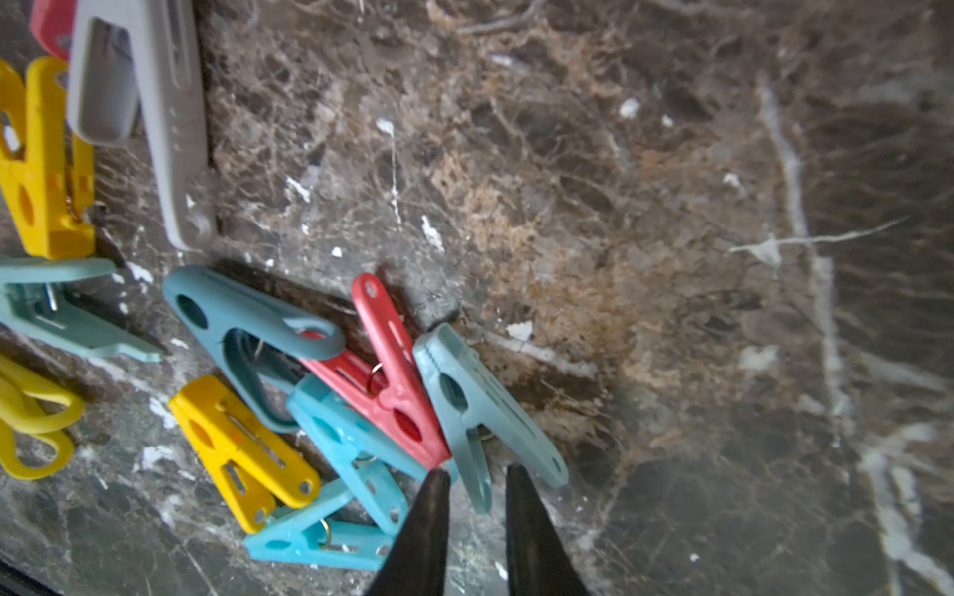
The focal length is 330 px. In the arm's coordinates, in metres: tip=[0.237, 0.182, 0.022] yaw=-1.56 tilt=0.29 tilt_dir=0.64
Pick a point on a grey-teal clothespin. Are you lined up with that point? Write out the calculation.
Grey-teal clothespin: pixel (480, 392)
Where the gripper would land: (478, 479)
Offset right in the image ≈ 0.000 m
Offset up in the image ≈ 0.027 m
Image right, in the arm's axes = (cos(yaw), sin(yaw)) = (cos(-1.56), sin(-1.56)) = (0.011, -1.000)
Image up, in the arm's axes = (-sin(yaw), cos(yaw)) = (1.000, 0.011)
Move = offset right * image right + offset up * image up = 0.000 * (0.011, -1.000) + 0.027 * (1.000, 0.011) = (0.027, 0.000) m
New position = tip + move = (0.237, 0.182) + (0.027, 0.000) = (0.264, 0.182) m
Distance to move = sqrt(0.027^2 + 0.000^2) = 0.027 m
Lined up (within 0.02 m)? 0.027 >= 0.02, so no
